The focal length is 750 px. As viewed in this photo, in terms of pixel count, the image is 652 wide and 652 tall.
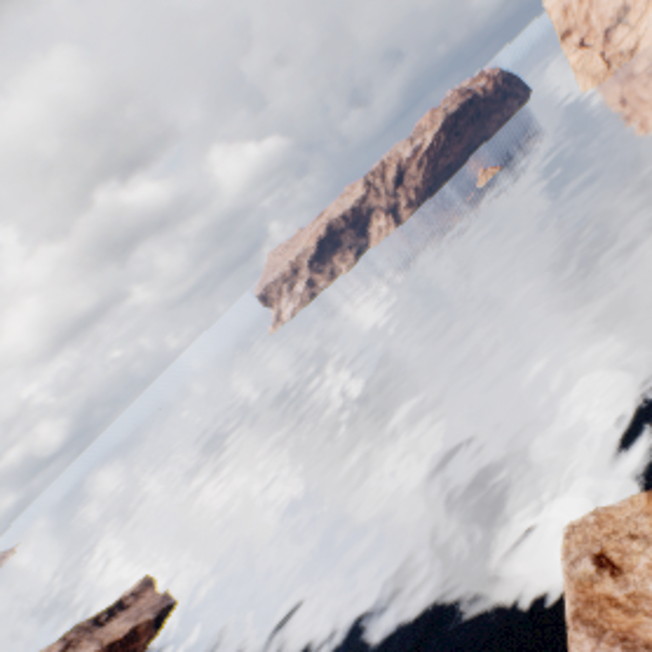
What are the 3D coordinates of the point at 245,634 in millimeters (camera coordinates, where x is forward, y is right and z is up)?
(72088, -7533, -29966)

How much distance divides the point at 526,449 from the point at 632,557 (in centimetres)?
2044

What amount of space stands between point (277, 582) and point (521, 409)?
3153 cm

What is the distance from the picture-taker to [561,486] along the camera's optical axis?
160ft

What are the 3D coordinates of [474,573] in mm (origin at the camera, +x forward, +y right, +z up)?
(48801, 10180, -17017)

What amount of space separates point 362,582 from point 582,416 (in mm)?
23158

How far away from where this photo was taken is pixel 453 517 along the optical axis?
57506 mm

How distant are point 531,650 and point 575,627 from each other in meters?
5.35

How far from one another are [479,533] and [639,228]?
39572 millimetres

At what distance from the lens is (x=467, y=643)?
4336cm

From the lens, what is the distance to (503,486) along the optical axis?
55065 mm

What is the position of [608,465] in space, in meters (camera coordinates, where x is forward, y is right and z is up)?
(46.26, 18.64, -9.17)

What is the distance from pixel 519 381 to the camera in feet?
223

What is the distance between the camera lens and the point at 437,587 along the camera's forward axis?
51229mm

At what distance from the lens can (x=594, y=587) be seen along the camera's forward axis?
35.9 meters

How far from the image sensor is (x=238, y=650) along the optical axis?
2766 inches

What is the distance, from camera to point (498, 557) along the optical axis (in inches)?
1892

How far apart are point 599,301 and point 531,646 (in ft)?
126
